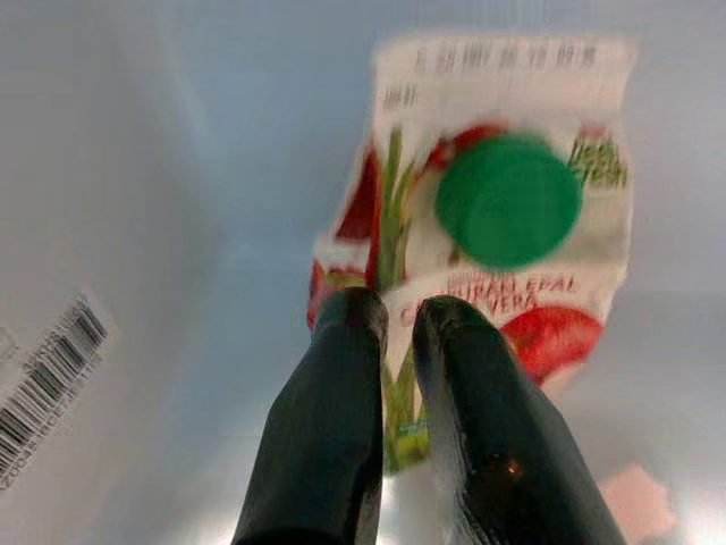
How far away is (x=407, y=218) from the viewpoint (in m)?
0.116

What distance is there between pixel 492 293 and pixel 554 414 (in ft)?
0.203

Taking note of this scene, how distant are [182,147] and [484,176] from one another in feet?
0.379

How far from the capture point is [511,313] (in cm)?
13.0

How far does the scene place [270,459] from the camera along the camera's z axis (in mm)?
61

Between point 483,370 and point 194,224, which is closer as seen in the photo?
point 483,370

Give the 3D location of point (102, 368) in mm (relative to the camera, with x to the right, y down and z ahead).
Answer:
(-83, 32, 146)

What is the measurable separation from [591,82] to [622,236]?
0.143 ft

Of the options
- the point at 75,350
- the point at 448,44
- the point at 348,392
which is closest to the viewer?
the point at 348,392

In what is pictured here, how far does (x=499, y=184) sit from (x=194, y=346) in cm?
12.7

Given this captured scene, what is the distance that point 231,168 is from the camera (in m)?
0.174

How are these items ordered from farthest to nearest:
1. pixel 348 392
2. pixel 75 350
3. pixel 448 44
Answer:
1. pixel 75 350
2. pixel 448 44
3. pixel 348 392

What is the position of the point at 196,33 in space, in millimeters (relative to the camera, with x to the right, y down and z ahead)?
(-51, -72, 141)

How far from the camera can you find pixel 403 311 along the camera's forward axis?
121mm

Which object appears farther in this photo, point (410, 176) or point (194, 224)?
point (194, 224)

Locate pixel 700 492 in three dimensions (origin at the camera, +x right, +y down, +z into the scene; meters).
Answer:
(0.096, 0.064, 0.130)

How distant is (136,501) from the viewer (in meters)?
0.141

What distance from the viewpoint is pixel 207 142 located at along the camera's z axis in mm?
166

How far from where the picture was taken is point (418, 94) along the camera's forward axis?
0.343ft

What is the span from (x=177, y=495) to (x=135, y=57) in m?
0.137

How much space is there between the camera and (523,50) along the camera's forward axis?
0.103 meters

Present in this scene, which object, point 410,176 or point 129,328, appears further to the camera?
point 129,328
